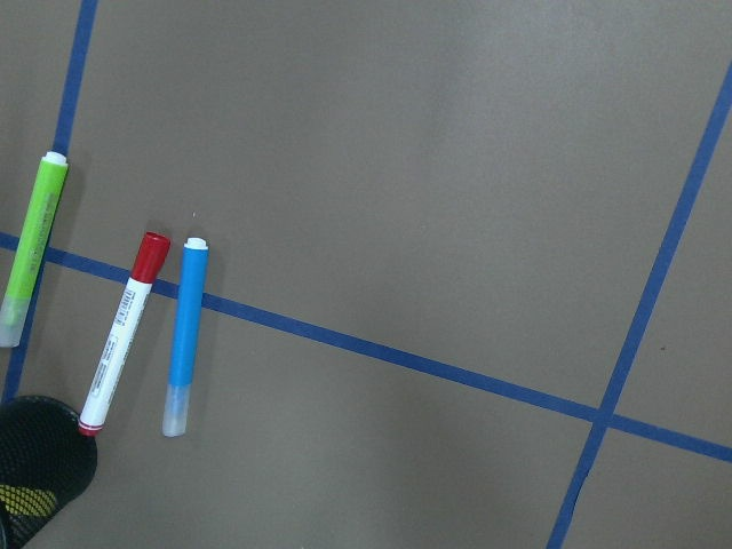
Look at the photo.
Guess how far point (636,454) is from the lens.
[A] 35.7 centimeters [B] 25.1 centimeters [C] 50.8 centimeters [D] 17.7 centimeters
[A] 35.7 centimeters
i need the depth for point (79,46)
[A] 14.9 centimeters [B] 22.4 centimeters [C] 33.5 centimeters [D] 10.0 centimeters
[C] 33.5 centimeters
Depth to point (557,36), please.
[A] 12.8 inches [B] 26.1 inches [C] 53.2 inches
[A] 12.8 inches
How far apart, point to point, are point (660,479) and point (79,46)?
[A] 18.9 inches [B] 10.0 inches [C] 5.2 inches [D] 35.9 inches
[A] 18.9 inches
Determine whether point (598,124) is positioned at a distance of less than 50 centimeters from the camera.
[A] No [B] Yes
[B] Yes
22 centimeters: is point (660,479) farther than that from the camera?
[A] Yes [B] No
[A] Yes
